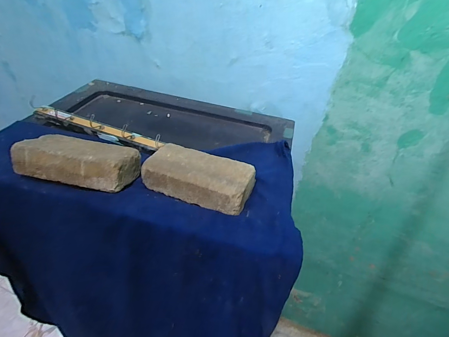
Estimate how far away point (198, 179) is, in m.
0.492
